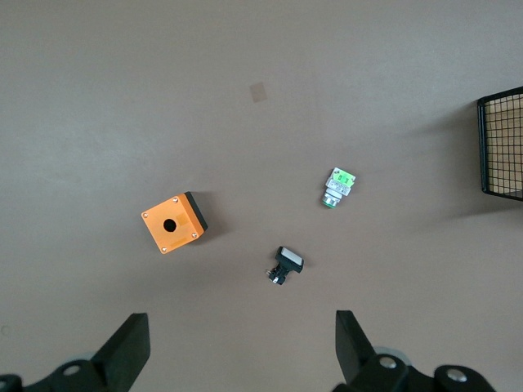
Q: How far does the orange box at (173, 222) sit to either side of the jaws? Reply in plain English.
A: Around 13.9 cm left.
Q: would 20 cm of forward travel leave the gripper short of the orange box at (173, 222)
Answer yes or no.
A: yes
